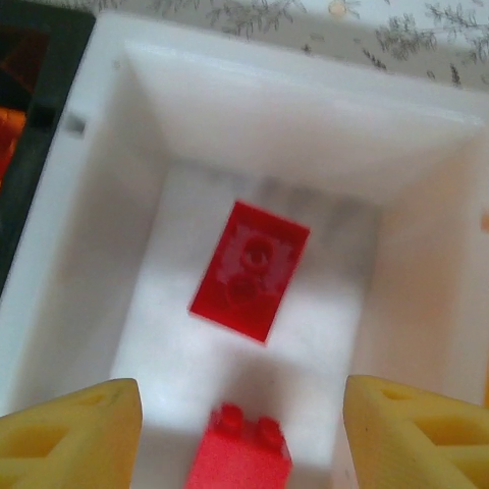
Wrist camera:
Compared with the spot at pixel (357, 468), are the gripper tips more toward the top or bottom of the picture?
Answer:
top
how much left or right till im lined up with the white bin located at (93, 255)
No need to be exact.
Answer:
0.05 m to the left
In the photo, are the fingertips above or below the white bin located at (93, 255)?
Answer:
below
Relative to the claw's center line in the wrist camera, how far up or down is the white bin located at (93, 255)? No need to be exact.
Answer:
0.02 m up
